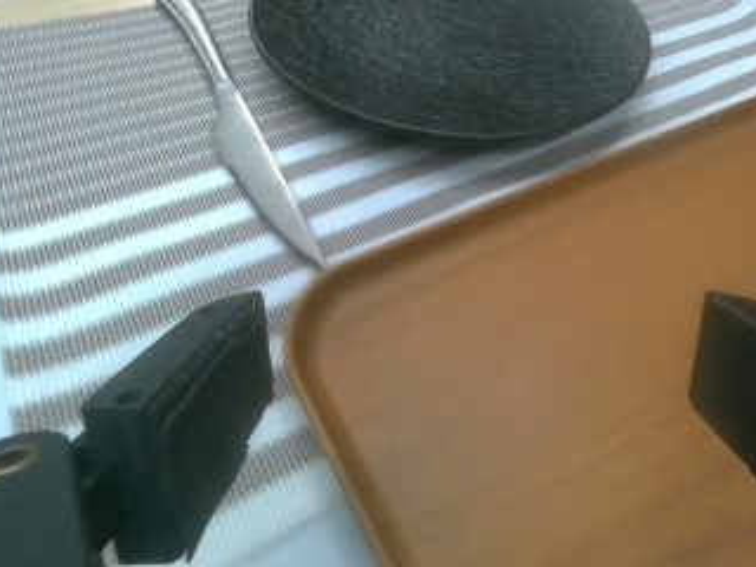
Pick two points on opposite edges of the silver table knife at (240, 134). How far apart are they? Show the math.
Real span ≈ 2.0 cm
Opposite edges: (216, 147), (256, 126)
Apparent span = sqrt((256 - 216)^2 + (147 - 126)^2) = 45 px
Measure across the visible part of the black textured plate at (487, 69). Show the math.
Real span ≈ 17.7 cm
Opposite edges: (277, 69), (646, 69)
Apparent span = 646 - 277 = 369 px
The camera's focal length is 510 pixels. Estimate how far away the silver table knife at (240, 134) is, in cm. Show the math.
Distance from the camera = focal length * real span / apparent span = 510 * 2.0 / 45 = 22.7 cm
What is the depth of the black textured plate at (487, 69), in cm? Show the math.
Distance from the camera = focal length * real span / apparent span = 510 * 17.7 / 369 = 24.5 cm
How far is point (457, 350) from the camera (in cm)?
17.7
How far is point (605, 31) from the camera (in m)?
0.28
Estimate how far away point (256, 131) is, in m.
0.23
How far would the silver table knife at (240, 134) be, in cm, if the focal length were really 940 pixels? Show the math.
Distance from the camera = focal length * real span / apparent span = 940 * 2.0 / 45 = 41.8 cm
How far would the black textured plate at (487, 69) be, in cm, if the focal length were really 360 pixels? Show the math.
Distance from the camera = focal length * real span / apparent span = 360 * 17.7 / 369 = 17.3 cm
